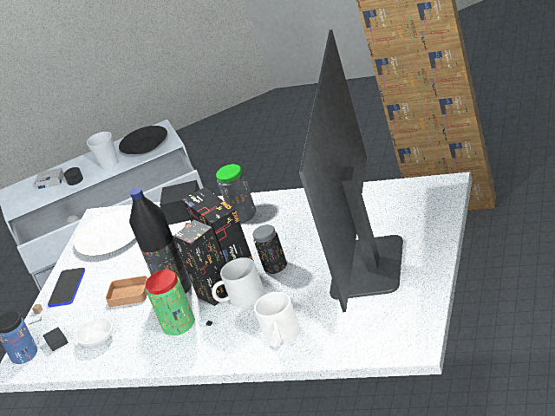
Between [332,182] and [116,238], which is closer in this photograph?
[332,182]

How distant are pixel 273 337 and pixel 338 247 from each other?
11.37 inches

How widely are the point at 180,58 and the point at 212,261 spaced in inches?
99.71

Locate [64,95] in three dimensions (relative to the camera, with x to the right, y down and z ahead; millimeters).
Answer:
(-921, -486, 5244)

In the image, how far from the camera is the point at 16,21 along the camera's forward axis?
5.021 m

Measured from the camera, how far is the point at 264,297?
9.287 feet

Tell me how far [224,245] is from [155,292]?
214mm

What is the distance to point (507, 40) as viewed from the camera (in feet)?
17.571

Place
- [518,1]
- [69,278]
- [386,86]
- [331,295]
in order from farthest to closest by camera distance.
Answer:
1. [518,1]
2. [386,86]
3. [69,278]
4. [331,295]

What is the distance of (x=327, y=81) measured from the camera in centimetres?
279.5

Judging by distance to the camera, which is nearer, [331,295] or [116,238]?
[331,295]

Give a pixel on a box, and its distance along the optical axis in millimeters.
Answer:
[201, 259], 2930 millimeters

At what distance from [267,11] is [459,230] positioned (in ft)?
8.419

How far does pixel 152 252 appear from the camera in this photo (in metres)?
2.989

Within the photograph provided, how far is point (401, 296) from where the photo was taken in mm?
2838

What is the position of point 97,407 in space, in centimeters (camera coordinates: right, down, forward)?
(-60.5, 67.2, 407.5)

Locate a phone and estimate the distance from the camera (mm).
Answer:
(66, 287), 3231 mm

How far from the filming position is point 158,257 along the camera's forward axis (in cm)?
299.8

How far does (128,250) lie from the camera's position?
3.308 metres
